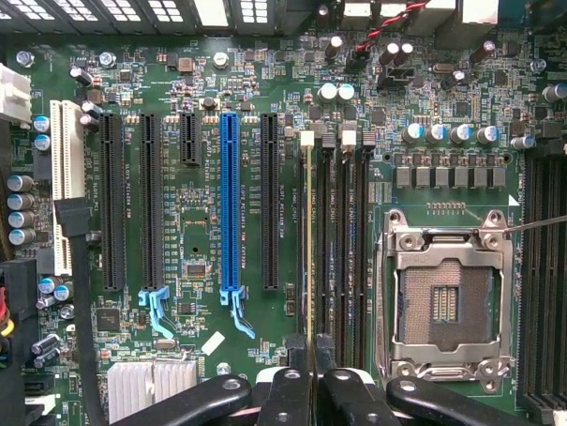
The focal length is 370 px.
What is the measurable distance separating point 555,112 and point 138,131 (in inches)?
8.98

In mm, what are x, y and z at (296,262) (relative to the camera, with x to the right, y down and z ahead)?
(7, 27, 200)

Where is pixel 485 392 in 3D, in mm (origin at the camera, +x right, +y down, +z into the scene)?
(115, 102, 205)

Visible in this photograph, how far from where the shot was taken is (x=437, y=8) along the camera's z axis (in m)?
0.17

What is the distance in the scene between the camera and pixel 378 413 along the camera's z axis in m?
0.09

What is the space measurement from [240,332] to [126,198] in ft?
0.31

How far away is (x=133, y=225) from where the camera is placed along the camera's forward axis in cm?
19.7

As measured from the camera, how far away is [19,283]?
0.592ft

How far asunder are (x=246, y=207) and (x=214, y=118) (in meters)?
0.05

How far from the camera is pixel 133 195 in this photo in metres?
0.20

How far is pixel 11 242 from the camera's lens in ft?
0.61

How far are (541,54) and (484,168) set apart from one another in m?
0.07

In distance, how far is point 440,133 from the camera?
0.19 metres

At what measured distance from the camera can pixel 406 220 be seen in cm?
20.1

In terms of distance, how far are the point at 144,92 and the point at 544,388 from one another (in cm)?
27.5

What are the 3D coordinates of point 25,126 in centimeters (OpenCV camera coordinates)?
(-13.4, -4.5, 19.1)

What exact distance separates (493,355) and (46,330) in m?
0.25

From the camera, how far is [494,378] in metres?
0.20
